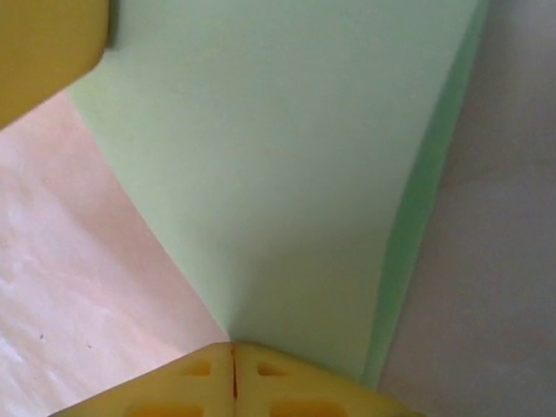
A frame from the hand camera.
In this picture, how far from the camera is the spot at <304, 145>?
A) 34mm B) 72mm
B) 72mm
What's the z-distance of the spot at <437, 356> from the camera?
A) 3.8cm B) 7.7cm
B) 7.7cm
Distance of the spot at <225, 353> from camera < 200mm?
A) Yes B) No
A) Yes
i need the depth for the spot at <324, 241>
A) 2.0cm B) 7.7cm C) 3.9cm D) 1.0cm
B) 7.7cm
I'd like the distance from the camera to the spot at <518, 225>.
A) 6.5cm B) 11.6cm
A) 6.5cm
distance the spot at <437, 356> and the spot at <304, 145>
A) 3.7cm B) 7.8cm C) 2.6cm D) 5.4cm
A) 3.7cm
